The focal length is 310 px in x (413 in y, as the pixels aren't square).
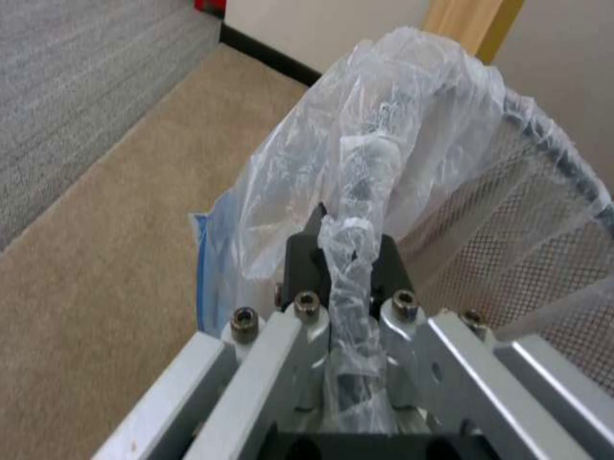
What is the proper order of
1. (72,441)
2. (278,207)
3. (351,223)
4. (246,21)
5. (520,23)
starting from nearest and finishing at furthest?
(351,223) → (278,207) → (72,441) → (520,23) → (246,21)

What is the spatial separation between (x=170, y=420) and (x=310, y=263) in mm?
60

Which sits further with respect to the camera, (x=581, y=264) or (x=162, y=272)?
(x=162, y=272)

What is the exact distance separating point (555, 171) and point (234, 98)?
84.8 centimetres

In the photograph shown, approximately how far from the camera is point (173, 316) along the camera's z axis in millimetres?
469

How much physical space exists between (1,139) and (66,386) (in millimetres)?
409

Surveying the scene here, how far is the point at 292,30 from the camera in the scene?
103.1 centimetres

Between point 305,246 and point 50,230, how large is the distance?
0.55 metres

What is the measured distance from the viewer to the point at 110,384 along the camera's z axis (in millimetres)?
392

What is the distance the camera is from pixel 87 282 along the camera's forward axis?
458 mm

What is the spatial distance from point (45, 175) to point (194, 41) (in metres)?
0.64

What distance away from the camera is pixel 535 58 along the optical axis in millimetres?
935

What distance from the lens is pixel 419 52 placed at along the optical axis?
13.9 centimetres

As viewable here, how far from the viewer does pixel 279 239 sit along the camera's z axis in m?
0.14

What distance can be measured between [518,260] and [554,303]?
0.093 ft

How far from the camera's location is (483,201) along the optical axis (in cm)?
19.4

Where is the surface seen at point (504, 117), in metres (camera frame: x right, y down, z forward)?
(0.104, -0.045, 0.164)

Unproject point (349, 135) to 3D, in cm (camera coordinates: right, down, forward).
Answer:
(1.7, -2.9, 12.5)

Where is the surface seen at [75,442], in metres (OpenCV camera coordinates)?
(-0.265, 0.182, 0.348)

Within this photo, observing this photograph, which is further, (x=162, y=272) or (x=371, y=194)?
(x=162, y=272)

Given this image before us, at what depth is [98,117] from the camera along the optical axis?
2.191 ft

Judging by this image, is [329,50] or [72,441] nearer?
[72,441]

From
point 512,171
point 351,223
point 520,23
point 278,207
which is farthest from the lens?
point 520,23
